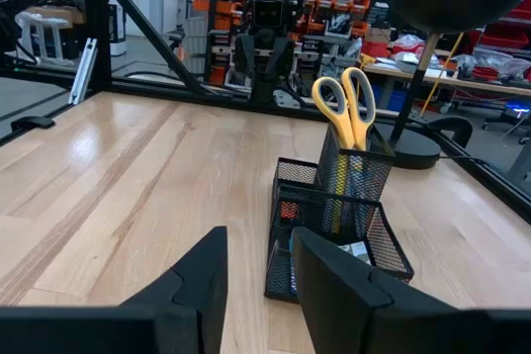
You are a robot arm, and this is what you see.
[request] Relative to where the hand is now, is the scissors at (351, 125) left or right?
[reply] Right
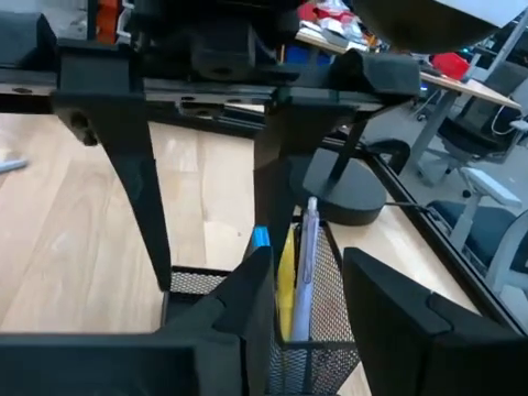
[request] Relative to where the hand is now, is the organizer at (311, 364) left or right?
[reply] Right
